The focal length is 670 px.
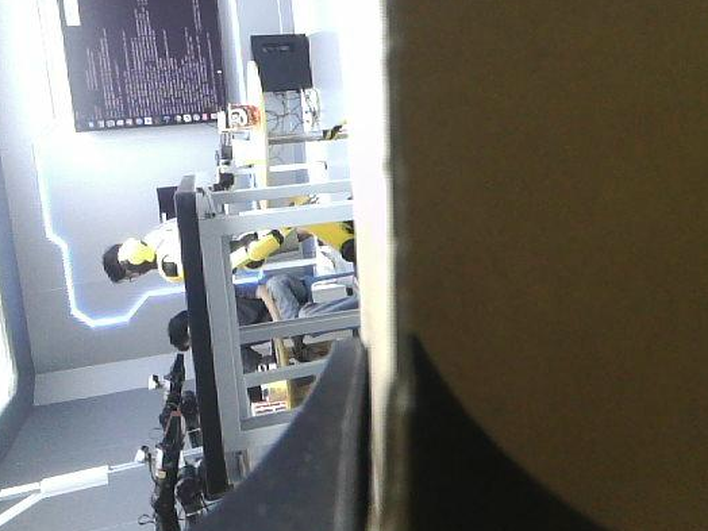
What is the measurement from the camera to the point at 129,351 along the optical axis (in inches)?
234.71

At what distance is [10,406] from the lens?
5.394 meters

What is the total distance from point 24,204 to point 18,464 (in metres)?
1.981

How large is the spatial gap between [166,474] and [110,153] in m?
4.068

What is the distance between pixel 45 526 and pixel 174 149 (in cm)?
291.7

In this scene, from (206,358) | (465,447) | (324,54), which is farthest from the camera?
(324,54)

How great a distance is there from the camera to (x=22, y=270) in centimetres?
561.7

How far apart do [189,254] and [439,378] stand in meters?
1.712

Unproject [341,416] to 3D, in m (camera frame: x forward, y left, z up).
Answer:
(0.090, 0.002, -0.020)

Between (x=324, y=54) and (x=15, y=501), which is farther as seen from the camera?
(x=324, y=54)

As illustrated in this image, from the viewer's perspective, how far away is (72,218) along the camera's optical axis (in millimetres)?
5580

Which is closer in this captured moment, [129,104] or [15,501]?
[15,501]

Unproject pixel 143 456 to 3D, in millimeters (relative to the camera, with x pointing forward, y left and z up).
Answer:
(2025, 608, -549)

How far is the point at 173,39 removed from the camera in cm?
531.0

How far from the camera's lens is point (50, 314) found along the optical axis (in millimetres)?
5745

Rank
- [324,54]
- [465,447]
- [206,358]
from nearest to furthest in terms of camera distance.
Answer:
[465,447] → [206,358] → [324,54]

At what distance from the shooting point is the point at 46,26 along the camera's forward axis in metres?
5.134

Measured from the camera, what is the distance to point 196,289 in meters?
1.775

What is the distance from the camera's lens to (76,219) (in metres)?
5.590

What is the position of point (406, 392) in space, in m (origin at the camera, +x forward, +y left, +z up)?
(0.095, -0.007, -0.018)

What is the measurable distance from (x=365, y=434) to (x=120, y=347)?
621.5 cm

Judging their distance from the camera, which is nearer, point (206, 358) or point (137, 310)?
point (206, 358)

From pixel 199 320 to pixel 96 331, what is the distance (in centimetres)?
445.9
